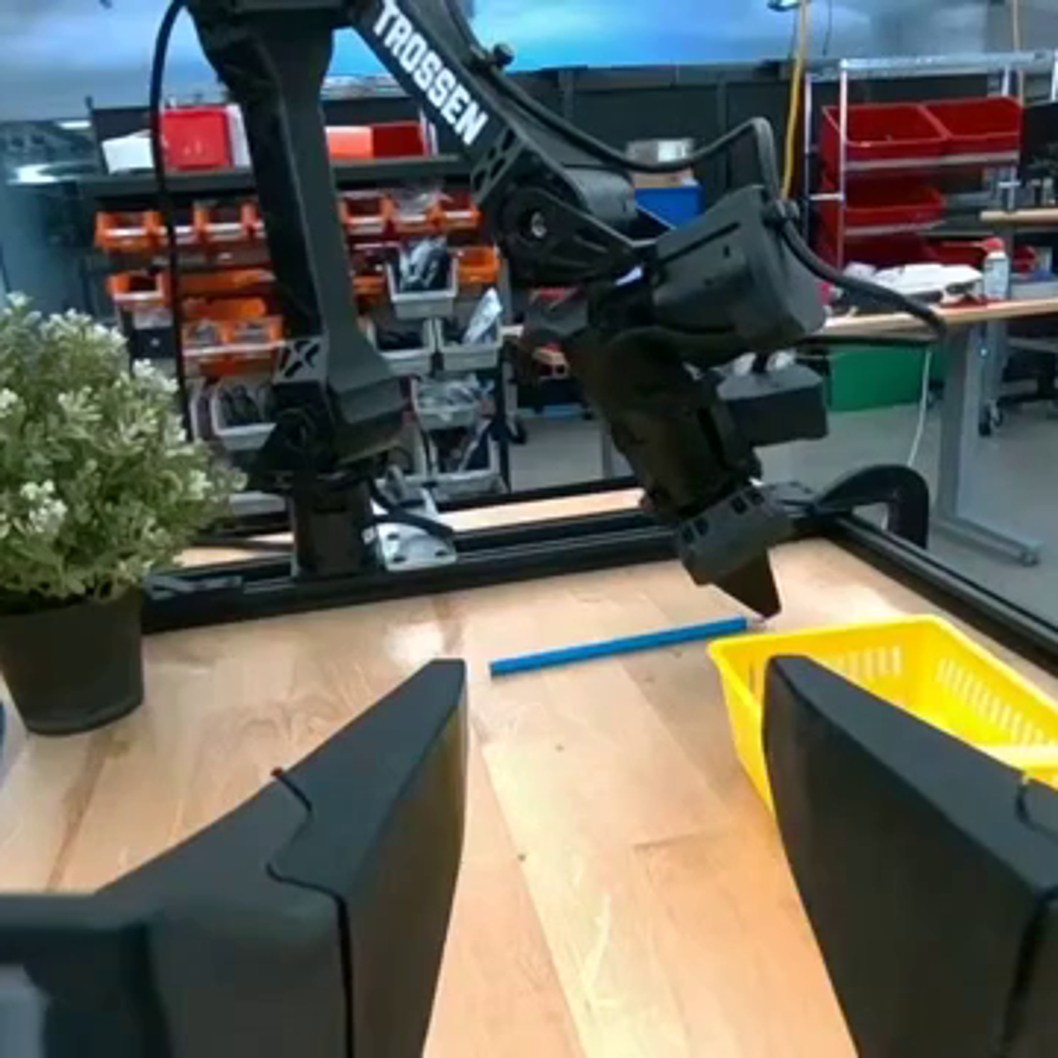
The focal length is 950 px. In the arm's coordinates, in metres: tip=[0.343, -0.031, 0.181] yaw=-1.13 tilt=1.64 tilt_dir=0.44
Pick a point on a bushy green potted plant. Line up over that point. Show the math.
Bushy green potted plant: pixel (30, 489)
Where the gripper would land: below the image
Offset right in the image ≈ -0.243 m
Offset up in the image ≈ 0.318 m
Image right, in the arm's axes = (cos(yaw), sin(yaw)) = (cos(-1.13), sin(-1.13)) = (0.427, -0.904)
Image up, in the arm's axes = (-sin(yaw), cos(yaw)) = (0.904, 0.427)
Move = offset right · image right + offset up · image up = -0.243 · (0.427, -0.904) + 0.318 · (0.904, 0.427) = (0.184, 0.355) m
Goal = tip + move = (0.343, -0.031) + (0.184, 0.355) = (0.527, 0.324) m
Length of the move = √(0.184² + 0.355²) = 0.400 m
Lined up already (within 0.02 m)? 0.400 ≥ 0.02, so no
